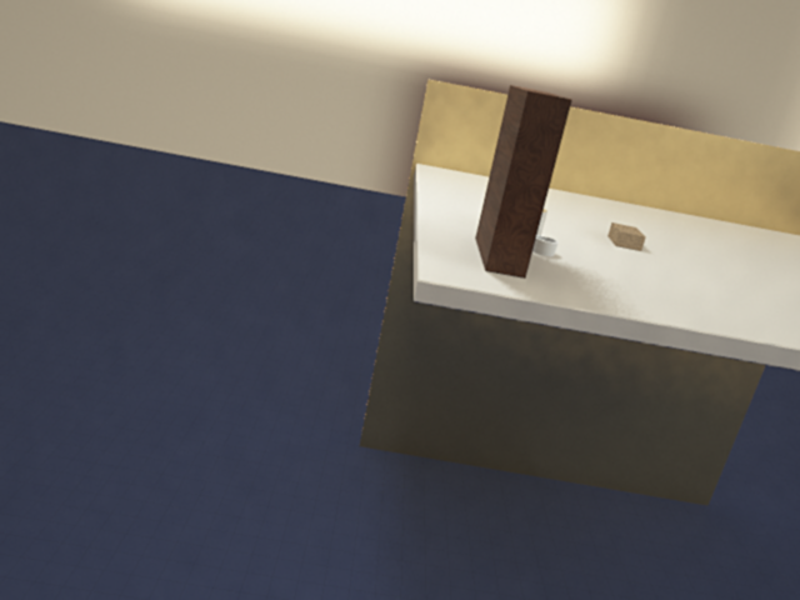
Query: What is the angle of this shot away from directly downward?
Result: 70 degrees
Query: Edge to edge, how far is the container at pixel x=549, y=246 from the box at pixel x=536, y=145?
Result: 3 centimeters
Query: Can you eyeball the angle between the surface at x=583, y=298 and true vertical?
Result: 90 degrees
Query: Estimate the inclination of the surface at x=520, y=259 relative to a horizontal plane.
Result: 90 degrees
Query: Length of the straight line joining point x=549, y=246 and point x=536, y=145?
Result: 23 centimeters
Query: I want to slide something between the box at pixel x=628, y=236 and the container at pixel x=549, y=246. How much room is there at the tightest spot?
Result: 20 centimeters
